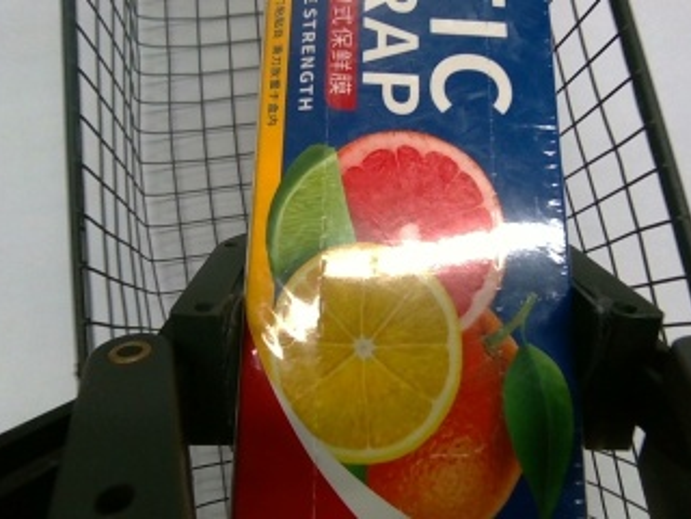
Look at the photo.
Q: If I'm looking through this camera, how far away is the box near (x=404, y=271)? Give it in cm.
A: Close to 7.7 centimetres.
Q: If I'm looking through this camera, how far away is pixel (x=283, y=325)? Give it in cm.
A: Close to 7.6 centimetres.
Q: If I'm looking through this camera, how far away is pixel (x=383, y=303)? Give it in cm.
A: Close to 7.6 centimetres.
Q: If I'm looking through this camera, how far away is pixel (x=594, y=236)? Give it in cm.
A: Close to 20.0 centimetres.
